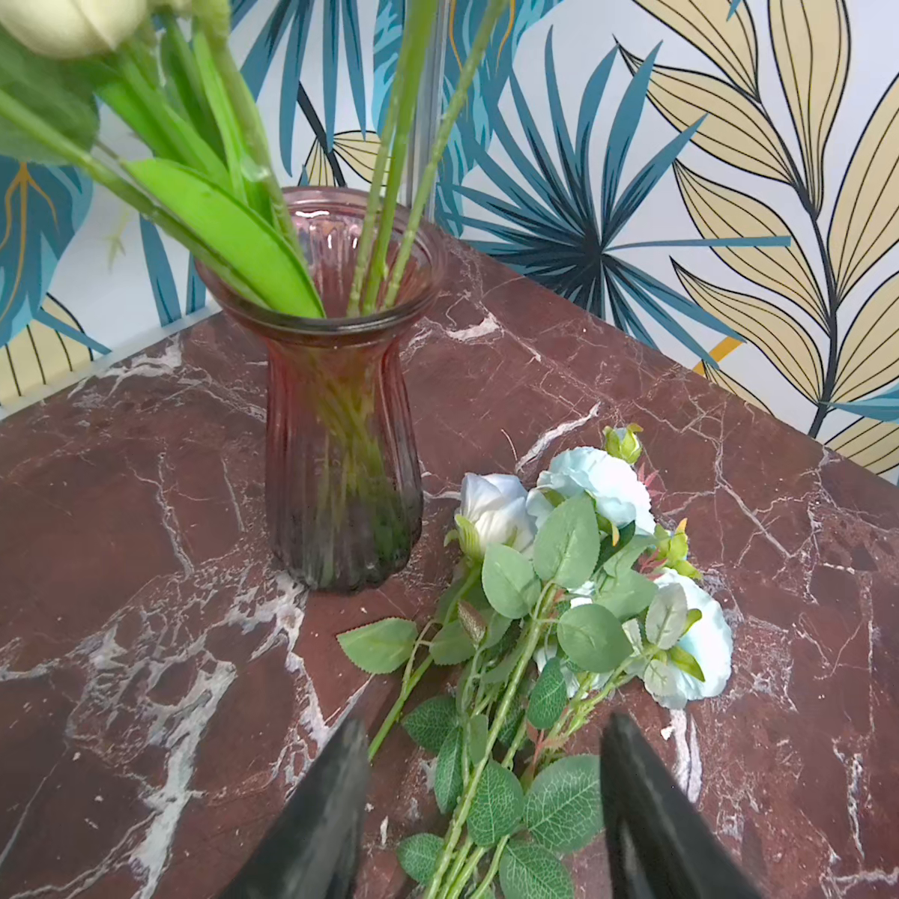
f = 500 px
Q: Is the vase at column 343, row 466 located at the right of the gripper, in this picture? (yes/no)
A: No.
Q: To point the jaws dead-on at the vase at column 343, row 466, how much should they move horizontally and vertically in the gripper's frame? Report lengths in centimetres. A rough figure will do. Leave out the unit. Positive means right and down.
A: (-7, 4)
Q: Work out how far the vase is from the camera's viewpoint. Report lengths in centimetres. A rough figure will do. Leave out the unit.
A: 26
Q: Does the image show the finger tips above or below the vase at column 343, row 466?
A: Below.
